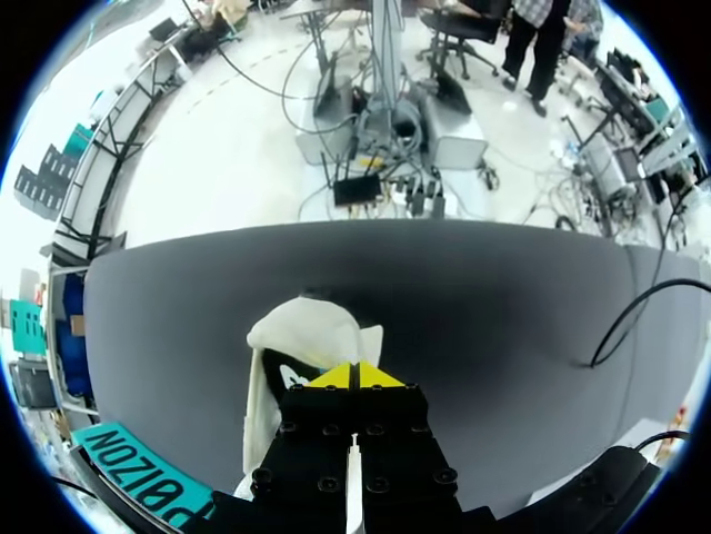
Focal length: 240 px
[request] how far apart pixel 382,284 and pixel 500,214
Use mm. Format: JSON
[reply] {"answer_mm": 1065}
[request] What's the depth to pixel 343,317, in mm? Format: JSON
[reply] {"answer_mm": 149}
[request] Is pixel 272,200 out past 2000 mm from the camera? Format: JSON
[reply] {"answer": false}
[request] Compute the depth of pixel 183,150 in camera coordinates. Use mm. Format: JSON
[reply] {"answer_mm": 1330}
